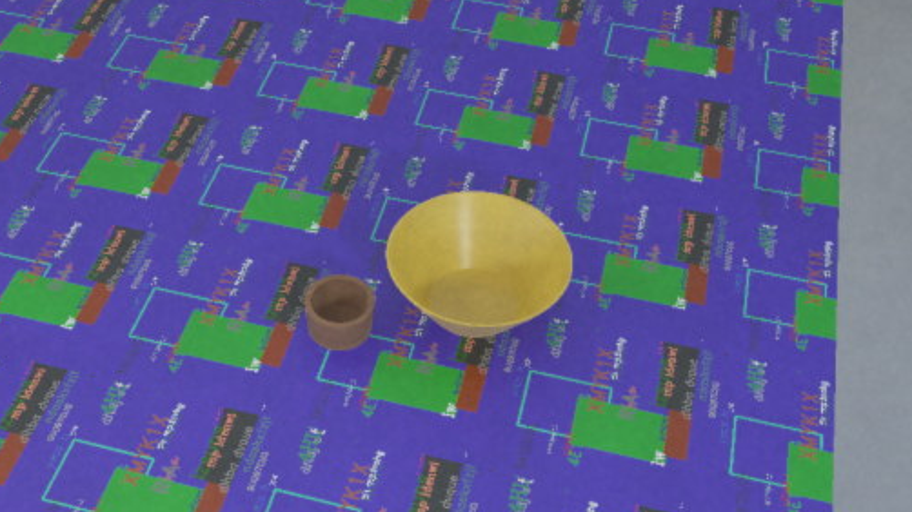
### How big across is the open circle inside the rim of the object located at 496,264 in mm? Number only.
138

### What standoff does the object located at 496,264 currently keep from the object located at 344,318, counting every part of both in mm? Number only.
22

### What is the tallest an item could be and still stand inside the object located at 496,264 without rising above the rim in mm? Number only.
53

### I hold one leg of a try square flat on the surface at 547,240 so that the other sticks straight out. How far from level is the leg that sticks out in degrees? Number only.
31

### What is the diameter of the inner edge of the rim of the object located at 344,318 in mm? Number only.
45

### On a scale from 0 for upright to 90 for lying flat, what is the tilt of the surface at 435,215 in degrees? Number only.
31

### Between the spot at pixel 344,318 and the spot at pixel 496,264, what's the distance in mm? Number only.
135

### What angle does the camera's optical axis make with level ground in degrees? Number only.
46

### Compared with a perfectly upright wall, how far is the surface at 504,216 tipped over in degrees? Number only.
32

